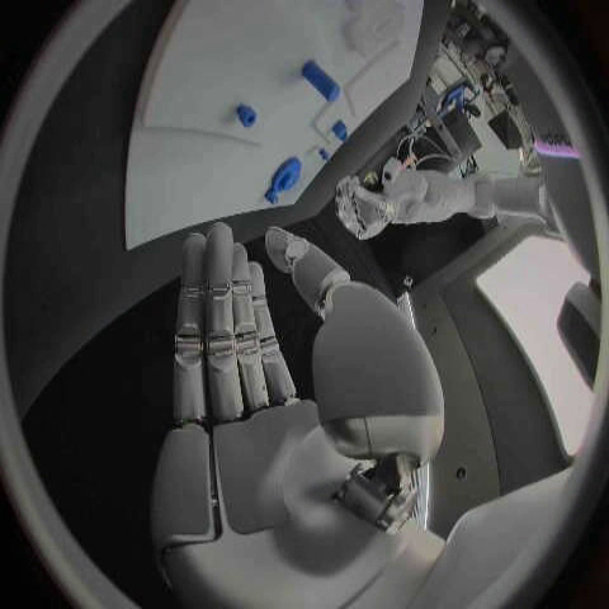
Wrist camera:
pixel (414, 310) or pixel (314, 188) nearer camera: pixel (314, 188)
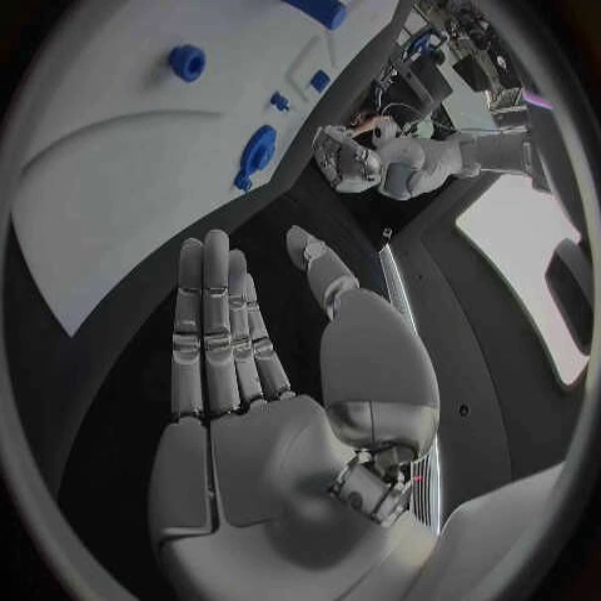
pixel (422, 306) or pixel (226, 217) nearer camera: pixel (226, 217)
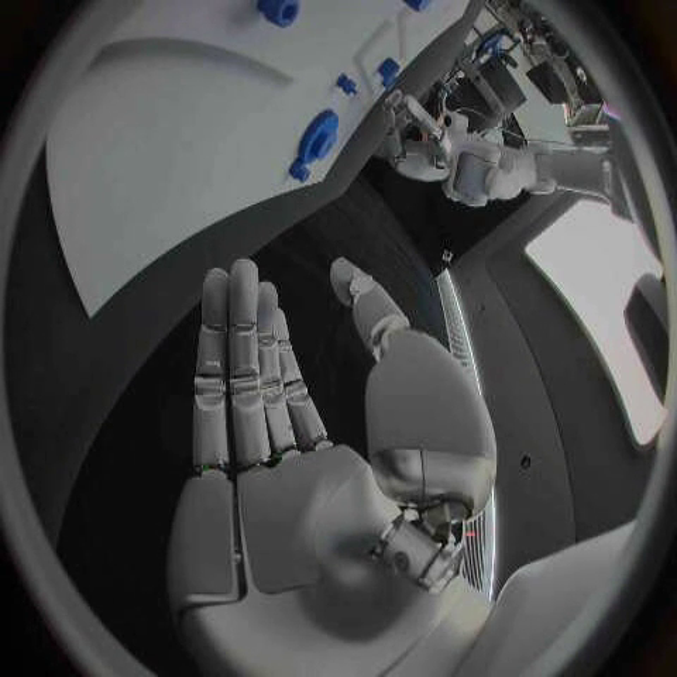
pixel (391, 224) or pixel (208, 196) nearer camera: pixel (208, 196)
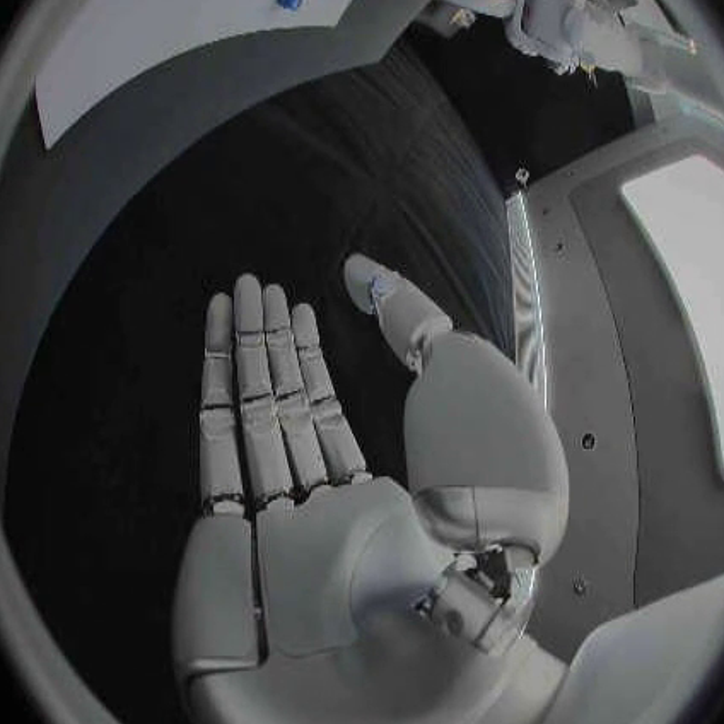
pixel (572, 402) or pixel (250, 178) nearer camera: pixel (250, 178)
